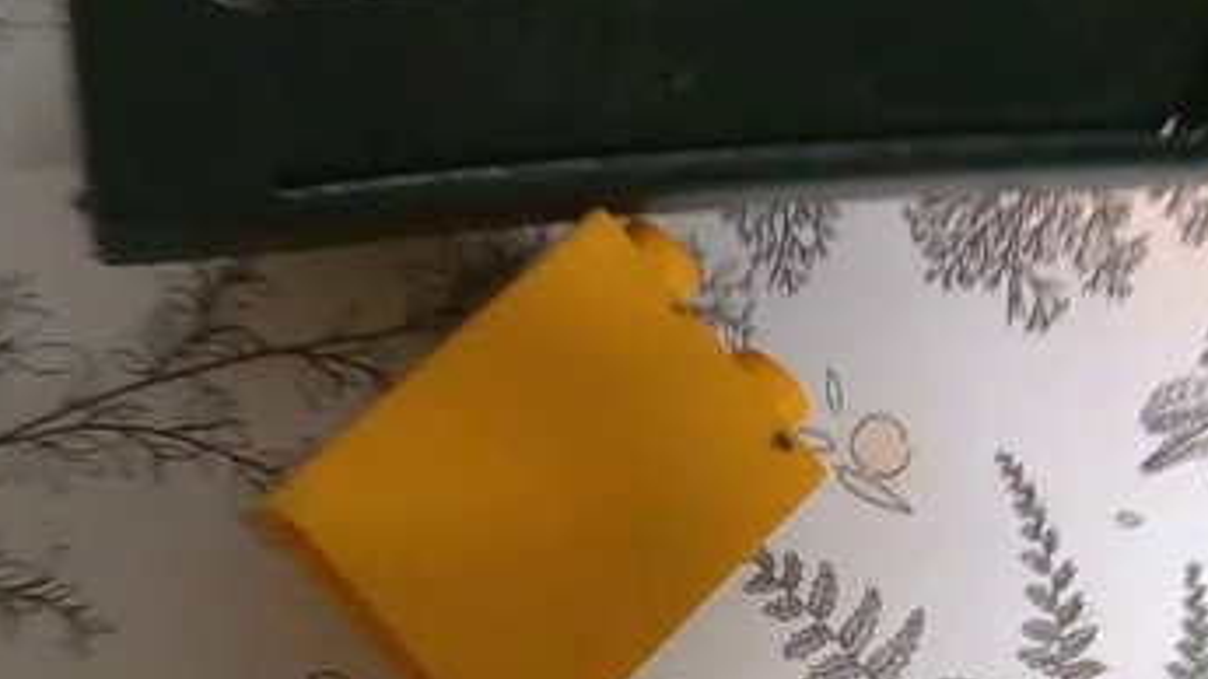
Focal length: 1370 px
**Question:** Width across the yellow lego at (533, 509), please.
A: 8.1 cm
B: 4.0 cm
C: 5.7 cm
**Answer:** B

